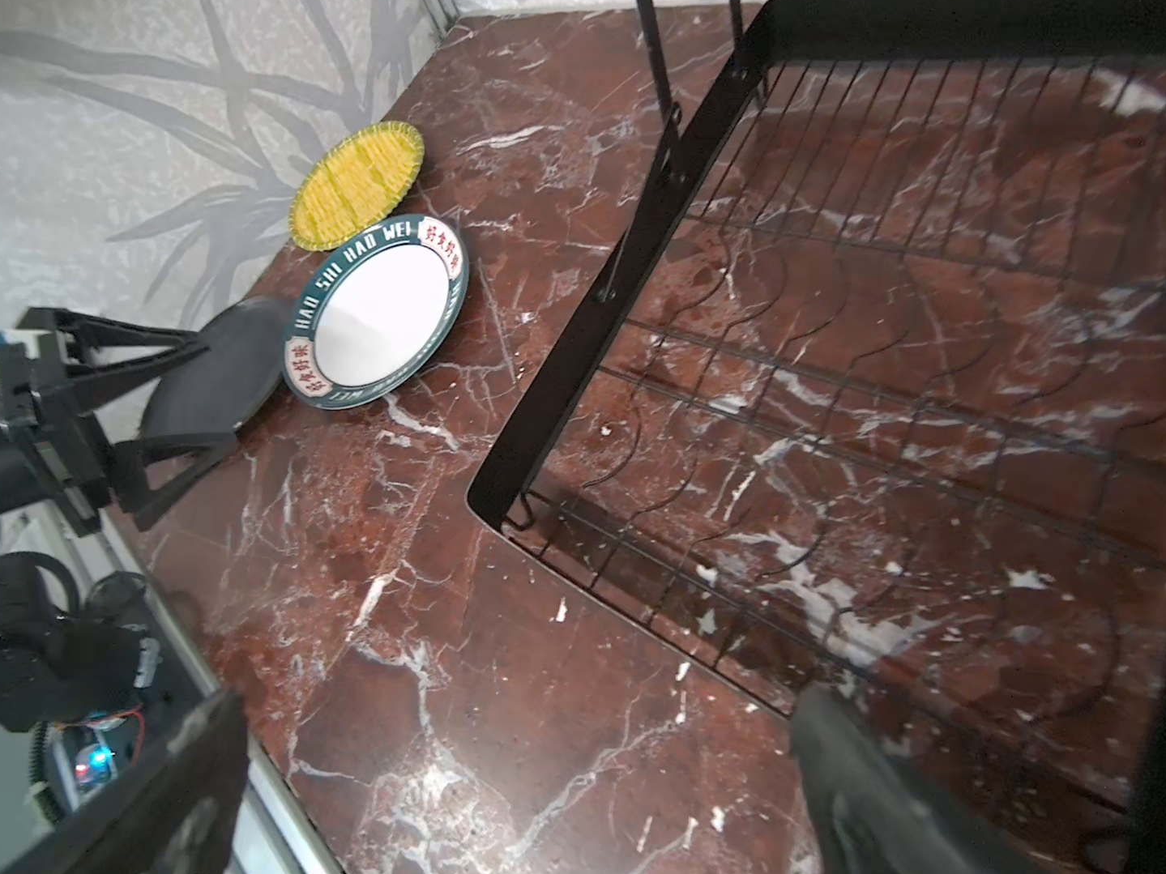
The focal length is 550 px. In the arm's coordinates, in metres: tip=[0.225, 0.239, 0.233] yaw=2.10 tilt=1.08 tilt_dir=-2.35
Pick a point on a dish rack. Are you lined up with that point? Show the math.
Dish rack: at (903, 435)
Spot straight below the gripper: (718, 750)
Offset right in the image ≈ 0.122 m
Offset up in the image ≈ 0.139 m
Image right, in the arm's axes = (cos(yaw), sin(yaw)) = (cos(2.10), sin(2.10)) = (-0.505, 0.863)
Image up, in the arm's axes = (-sin(yaw), cos(yaw)) = (-0.863, -0.505)
Move = offset right × image right + offset up × image up = 0.122 × (-0.505, 0.863) + 0.139 × (-0.863, -0.505) = (-0.182, 0.035) m
Goal = tip + move = (0.225, 0.239) + (-0.182, 0.035) = (0.043, 0.274) m
Length of the move = √((-0.182)² + 0.035²) = 0.185 m
Lined up (within 0.02 m)? 0.185 ≥ 0.02, so no
